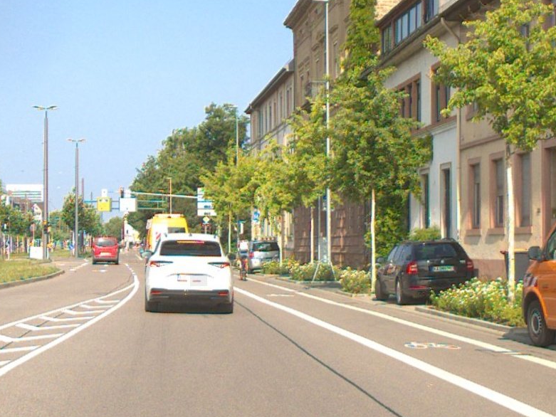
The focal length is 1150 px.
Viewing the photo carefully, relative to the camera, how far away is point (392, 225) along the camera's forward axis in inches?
1836

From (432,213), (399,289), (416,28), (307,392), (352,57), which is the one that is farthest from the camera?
(352,57)

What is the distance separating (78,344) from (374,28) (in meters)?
37.5

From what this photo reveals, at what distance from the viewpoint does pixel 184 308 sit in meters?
22.7

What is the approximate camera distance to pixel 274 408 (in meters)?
11.0

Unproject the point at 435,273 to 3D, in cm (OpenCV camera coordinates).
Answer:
(362, 143, 2696)

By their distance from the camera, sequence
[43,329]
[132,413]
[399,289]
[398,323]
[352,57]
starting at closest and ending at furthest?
[132,413] < [43,329] < [398,323] < [399,289] < [352,57]

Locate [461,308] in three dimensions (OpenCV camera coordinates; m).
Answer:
(3.65, 1.90, 23.34)

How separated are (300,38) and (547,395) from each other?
60352 millimetres

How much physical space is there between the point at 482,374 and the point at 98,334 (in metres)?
7.76

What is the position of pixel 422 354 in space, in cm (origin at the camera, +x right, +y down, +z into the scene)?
(213, 206, 1722)

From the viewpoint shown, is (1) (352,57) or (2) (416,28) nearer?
(2) (416,28)

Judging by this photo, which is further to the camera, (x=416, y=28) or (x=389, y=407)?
(x=416, y=28)

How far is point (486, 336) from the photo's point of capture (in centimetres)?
2051

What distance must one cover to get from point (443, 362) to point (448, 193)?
25191 mm

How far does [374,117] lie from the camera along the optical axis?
110 ft

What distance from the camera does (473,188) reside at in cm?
3786

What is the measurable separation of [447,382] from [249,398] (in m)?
2.98

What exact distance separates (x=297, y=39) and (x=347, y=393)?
6177 centimetres

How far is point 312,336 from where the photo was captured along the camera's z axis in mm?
20233

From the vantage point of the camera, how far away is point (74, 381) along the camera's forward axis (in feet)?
41.8

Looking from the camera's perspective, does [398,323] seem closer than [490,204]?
Yes

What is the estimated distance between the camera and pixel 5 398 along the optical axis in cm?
1123
